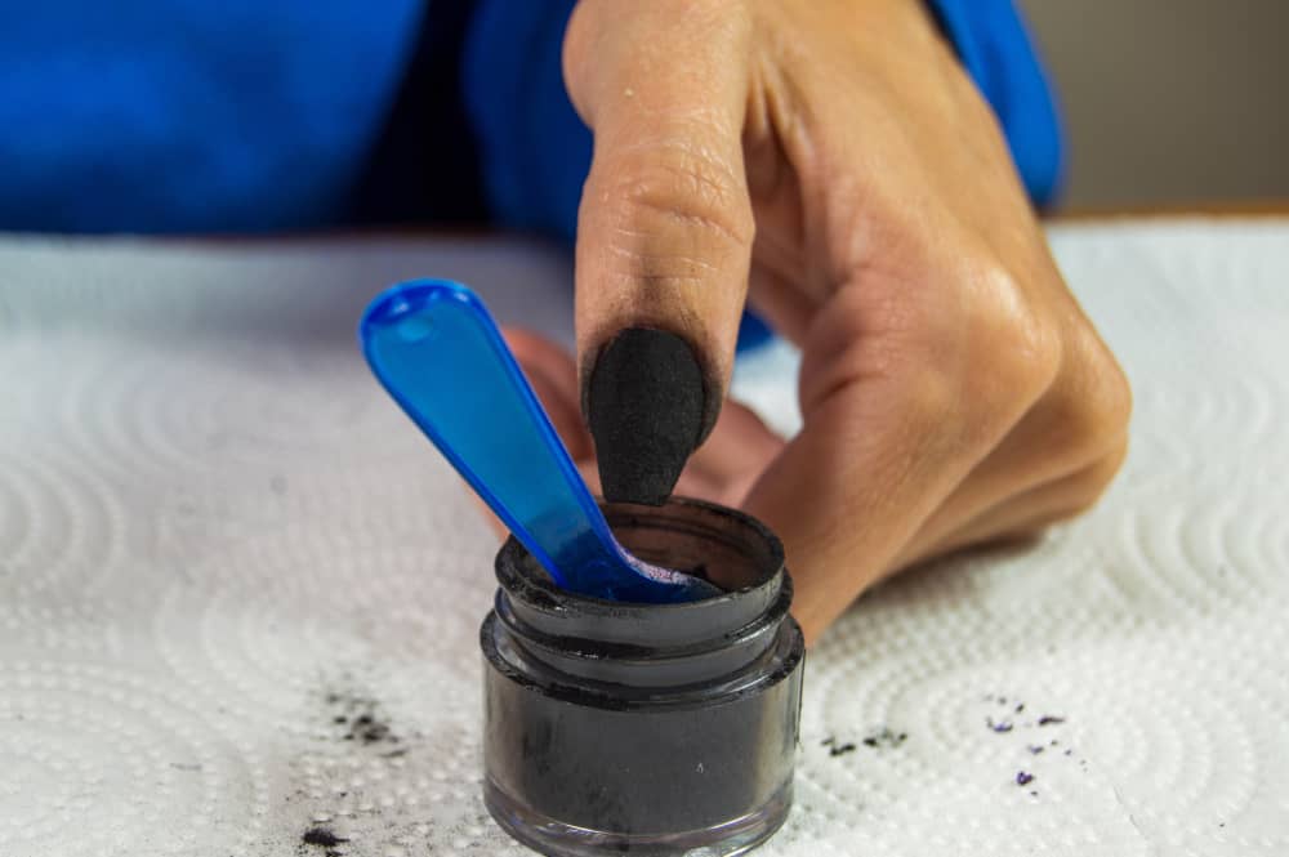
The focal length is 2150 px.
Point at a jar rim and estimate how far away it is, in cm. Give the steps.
Position in the image: (654, 617)
Opposite edges: (499, 594), (783, 563)
Size in pixels = sqrt((783 - 499)**2 + (594 - 563)**2) = 286 px
Physical size ~ 3.0 cm
Depth = focal length * physical size / size in pixels = 2150 * 3.0 / 286 = 22.6 cm
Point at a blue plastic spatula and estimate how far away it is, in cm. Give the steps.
Position in the image: (503, 437)
Opposite edges: (384, 293), (645, 602)
Size in pixels = sqrt((645 - 384)**2 + (602 - 293)**2) = 404 px
Physical size ~ 4.0 cm
Depth = focal length * physical size / size in pixels = 2150 * 4.0 / 404 = 21.3 cm
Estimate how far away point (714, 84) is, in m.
0.25
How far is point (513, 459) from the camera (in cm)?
21.8
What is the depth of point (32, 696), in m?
0.26
